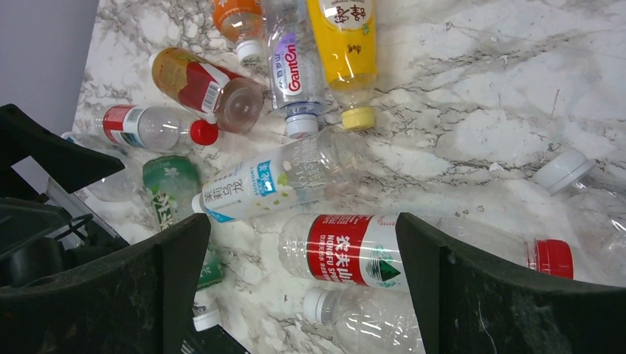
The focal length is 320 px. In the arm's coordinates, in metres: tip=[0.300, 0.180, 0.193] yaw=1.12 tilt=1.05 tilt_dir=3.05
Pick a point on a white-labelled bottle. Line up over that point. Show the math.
White-labelled bottle: at (296, 70)
Going straight down, the gripper lands at: (405, 209)
Offset right in the image ≈ -0.085 m
Offset up in the image ≈ 0.134 m
Image right, in the arm's axes = (cos(yaw), sin(yaw)) = (cos(1.12), sin(1.12)) = (0.436, 0.900)
Image up, in the arm's axes = (-sin(yaw), cos(yaw)) = (-0.900, 0.436)
Move = offset right × image right + offset up × image up = -0.085 × (0.436, 0.900) + 0.134 × (-0.900, 0.436) = (-0.158, -0.018) m
Goal = tip + move = (0.300, 0.180) + (-0.158, -0.018) = (0.142, 0.162) m
Length of the move = √((-0.158)² + (-0.018)²) = 0.159 m
Lined up before the move (within 0.02 m)? 0.159 ≥ 0.02, so no
